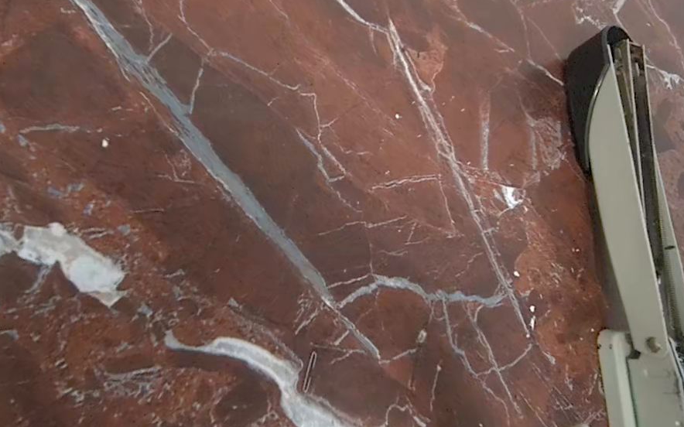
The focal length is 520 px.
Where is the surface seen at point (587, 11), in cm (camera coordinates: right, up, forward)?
(14.0, 11.0, 30.7)

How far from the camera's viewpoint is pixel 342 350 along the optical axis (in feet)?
0.617

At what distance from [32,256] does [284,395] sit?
88 mm

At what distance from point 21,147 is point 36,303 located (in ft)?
0.144

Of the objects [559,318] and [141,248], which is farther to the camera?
[559,318]

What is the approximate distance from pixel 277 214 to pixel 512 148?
12.7 centimetres

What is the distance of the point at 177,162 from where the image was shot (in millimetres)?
171

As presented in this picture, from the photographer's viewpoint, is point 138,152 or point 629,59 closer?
point 138,152

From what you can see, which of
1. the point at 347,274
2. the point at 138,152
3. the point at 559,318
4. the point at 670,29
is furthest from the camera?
the point at 670,29

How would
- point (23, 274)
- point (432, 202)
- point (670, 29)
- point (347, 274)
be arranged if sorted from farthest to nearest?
1. point (670, 29)
2. point (432, 202)
3. point (347, 274)
4. point (23, 274)

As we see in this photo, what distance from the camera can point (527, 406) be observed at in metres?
0.225

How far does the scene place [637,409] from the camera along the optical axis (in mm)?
242

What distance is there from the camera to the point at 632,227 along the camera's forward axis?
24.8 cm

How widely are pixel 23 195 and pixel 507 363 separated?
190mm

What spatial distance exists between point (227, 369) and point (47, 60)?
0.108 meters

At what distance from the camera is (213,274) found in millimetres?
170

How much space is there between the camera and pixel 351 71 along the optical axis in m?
0.215

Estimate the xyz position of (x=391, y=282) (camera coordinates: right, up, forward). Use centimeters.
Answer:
(1.8, -2.4, 20.5)

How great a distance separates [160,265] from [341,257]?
0.217 ft

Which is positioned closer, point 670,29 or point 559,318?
point 559,318

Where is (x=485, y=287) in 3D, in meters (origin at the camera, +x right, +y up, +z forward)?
(0.059, -0.028, 0.227)

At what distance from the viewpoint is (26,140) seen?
149 mm

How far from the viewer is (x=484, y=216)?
235 mm
